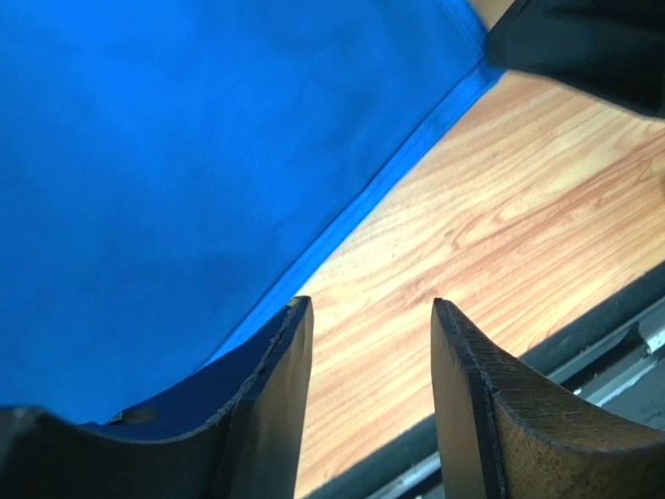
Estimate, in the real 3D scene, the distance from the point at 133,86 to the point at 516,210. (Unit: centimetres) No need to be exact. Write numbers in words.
seventeen centimetres
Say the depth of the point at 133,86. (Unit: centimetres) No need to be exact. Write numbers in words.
twenty centimetres
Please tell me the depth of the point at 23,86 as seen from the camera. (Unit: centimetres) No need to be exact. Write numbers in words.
nineteen centimetres
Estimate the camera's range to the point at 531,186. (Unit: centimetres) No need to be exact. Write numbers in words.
twenty-six centimetres
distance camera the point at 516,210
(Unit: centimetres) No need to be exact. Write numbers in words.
twenty-six centimetres
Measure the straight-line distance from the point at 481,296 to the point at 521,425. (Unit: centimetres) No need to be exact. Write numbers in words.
twenty centimetres
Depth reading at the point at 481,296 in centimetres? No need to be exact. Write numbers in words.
twenty-six centimetres
